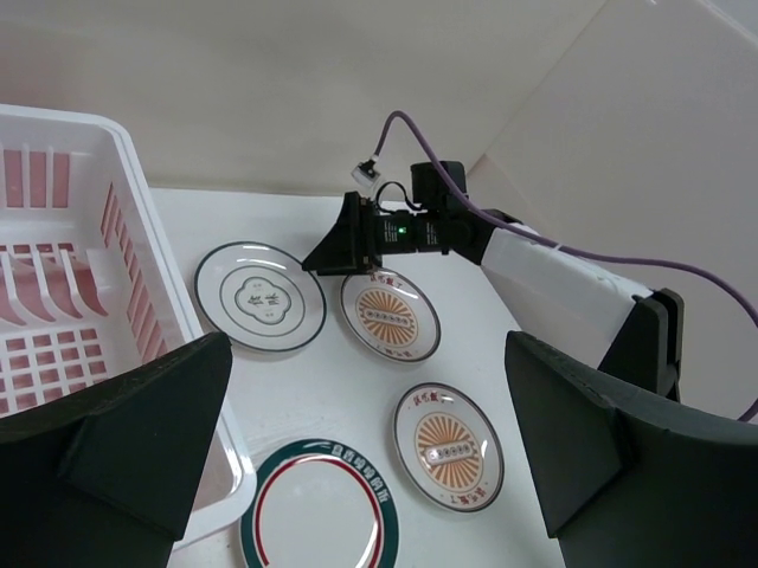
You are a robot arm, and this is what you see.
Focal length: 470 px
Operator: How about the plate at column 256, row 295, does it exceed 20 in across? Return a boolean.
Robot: False
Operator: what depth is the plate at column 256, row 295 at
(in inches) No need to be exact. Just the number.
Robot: 24
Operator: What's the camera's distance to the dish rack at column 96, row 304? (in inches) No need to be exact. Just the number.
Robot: 19
